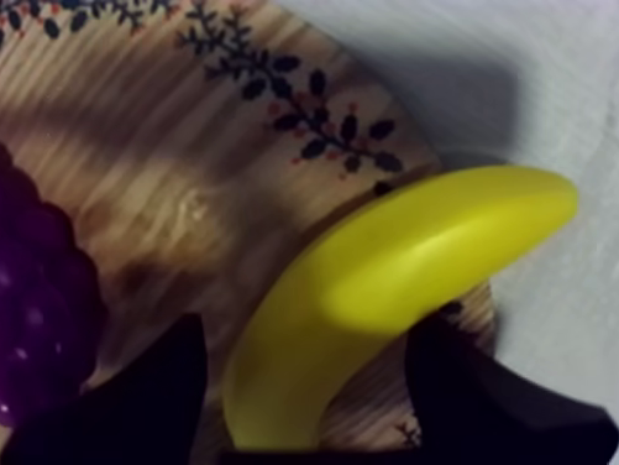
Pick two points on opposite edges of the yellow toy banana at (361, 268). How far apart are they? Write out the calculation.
True size ≈ 3.6 cm
Edge pixels: (328, 231), (412, 325)
Apparent size = √((412 - 328)² + (325 - 231)²) = 126 px
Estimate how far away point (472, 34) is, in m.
0.15
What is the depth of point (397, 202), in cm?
12.8
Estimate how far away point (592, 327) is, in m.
0.18
